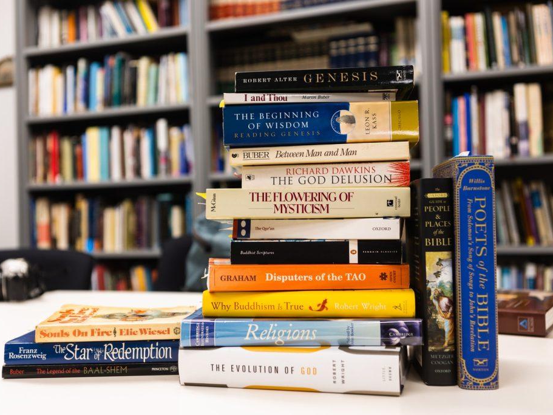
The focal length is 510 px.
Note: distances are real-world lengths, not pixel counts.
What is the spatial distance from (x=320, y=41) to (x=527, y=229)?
1256 millimetres

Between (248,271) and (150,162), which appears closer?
(248,271)

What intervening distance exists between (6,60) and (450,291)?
3304 millimetres

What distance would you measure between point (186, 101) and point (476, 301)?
2.15 metres

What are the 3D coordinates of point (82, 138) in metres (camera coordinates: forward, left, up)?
(2.74, 1.04, 0.37)

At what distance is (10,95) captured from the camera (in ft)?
10.4

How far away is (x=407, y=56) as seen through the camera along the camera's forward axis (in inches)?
90.2

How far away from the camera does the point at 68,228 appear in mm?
2782

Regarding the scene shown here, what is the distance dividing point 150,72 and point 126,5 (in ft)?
1.34

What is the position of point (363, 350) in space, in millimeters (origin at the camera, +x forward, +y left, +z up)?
(592, -100, -164)

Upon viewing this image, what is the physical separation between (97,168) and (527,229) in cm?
209

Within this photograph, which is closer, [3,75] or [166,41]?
[166,41]

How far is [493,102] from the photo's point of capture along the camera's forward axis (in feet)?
6.96

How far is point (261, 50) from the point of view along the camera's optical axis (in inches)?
101

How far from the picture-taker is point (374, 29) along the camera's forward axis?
2473 mm

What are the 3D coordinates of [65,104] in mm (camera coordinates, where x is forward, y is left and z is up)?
(2790, 1147, 562)

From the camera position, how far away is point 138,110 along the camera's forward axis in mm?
2579

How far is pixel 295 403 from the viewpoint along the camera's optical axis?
1.86 ft

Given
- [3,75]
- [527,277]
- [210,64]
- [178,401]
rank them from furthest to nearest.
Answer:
1. [3,75]
2. [210,64]
3. [527,277]
4. [178,401]

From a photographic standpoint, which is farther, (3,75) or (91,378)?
(3,75)

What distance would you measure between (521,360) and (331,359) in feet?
1.01

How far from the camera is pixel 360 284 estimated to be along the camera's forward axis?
0.64 metres

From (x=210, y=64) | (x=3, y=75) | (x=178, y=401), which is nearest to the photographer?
(x=178, y=401)
